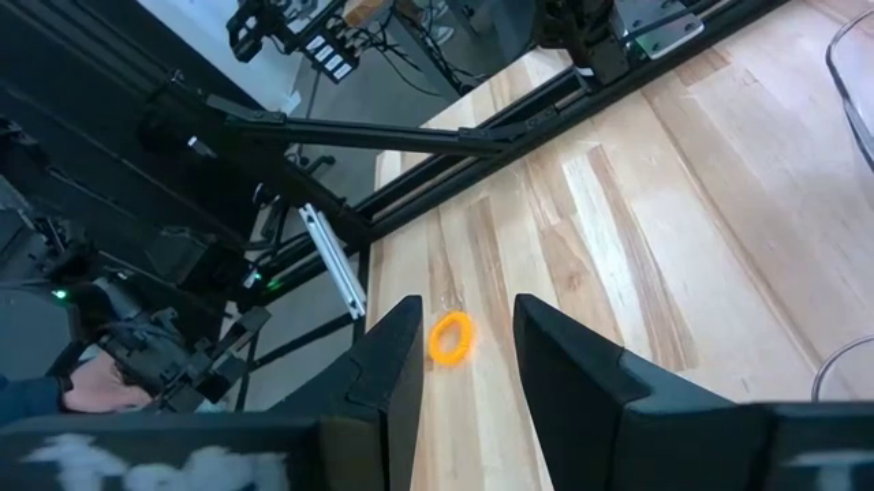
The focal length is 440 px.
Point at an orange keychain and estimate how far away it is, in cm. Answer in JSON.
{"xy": [456, 318], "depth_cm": 43.8}
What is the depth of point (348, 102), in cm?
290.1
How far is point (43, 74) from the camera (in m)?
2.222
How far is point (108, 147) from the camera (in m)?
2.401
